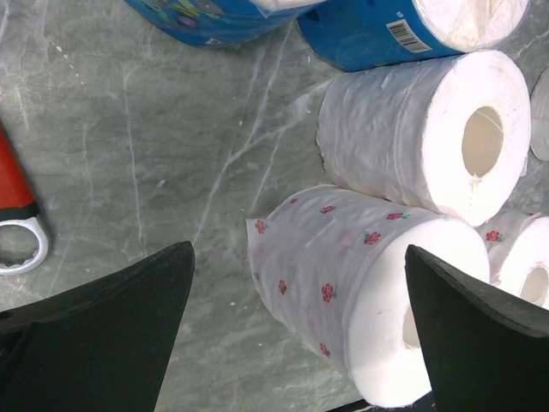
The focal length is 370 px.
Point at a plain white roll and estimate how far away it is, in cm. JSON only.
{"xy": [424, 135], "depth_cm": 19.0}
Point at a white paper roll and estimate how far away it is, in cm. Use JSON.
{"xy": [328, 245], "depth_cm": 20.0}
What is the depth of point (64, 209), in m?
0.199
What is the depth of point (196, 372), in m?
0.260
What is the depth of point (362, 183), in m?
0.247
